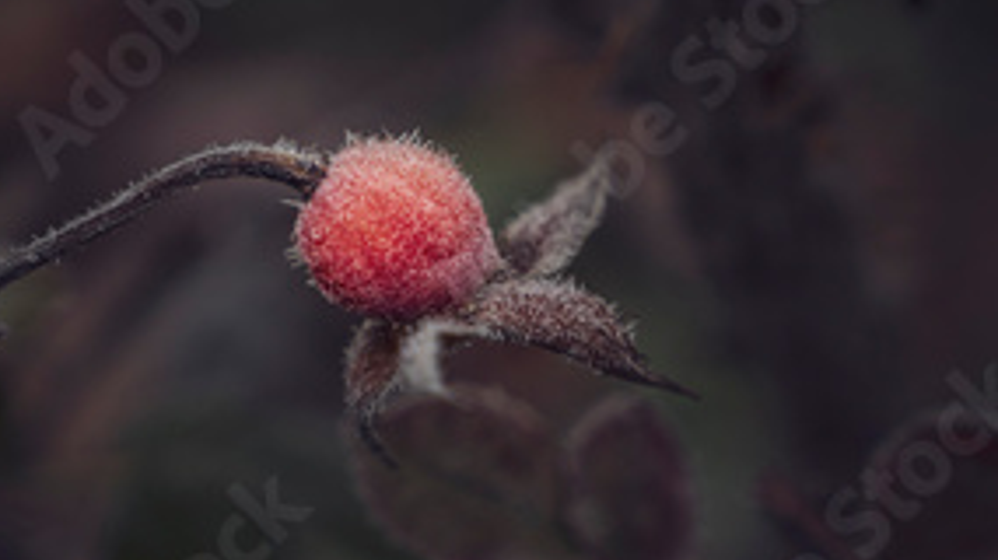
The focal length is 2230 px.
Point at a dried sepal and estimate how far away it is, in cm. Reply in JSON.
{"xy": [562, 327], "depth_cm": 16.8}
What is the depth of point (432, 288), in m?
0.170
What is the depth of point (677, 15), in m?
0.217
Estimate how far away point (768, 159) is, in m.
0.230
